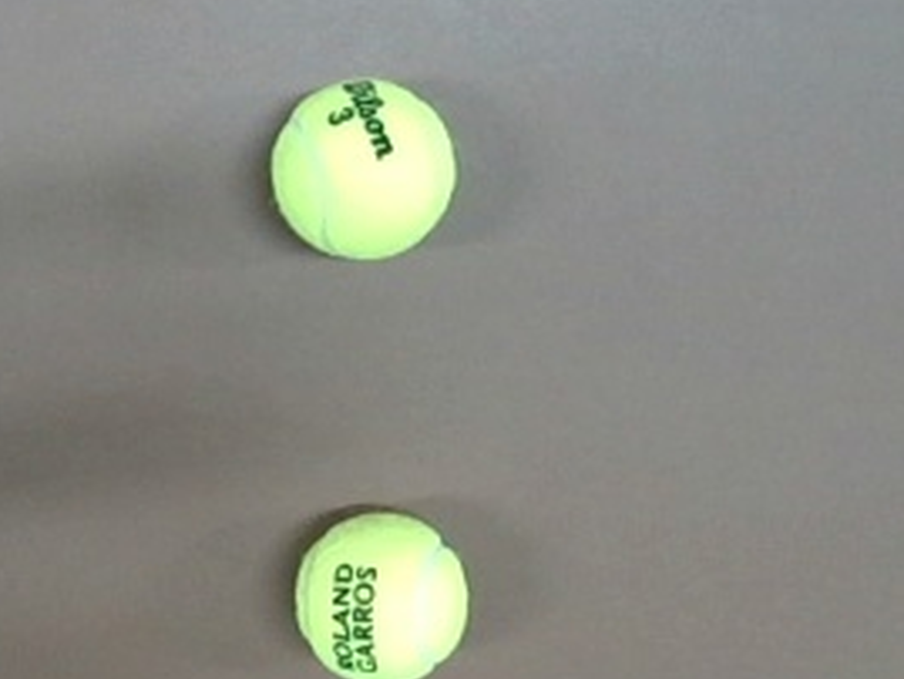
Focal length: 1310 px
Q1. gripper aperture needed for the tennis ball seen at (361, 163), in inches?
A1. 2.6

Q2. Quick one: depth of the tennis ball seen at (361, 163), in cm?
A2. 46.2

